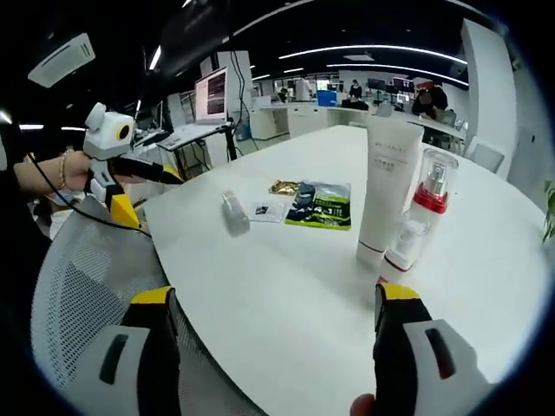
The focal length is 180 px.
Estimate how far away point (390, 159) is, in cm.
15.0
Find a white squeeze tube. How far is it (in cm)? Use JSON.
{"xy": [394, 139], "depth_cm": 13.9}
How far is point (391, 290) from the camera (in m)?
0.077
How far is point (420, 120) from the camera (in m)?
1.721
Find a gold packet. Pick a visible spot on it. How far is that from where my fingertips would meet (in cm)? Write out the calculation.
Where the fingertips would meet: pixel (290, 283), depth ≈ 12.8 cm
Gold packet: pixel (282, 186), depth ≈ 44.1 cm
Forward = object depth − fingertip depth = 44.1 − 12.8 = 31.3 cm
Right of the fingertips ≈ 0.6 cm
Down from the fingertips ≈ -10.8 cm
Total distance = √(forward² + right² + down²) = √(31.3² + 0.6² + (-10.8)²) = 33.1 cm
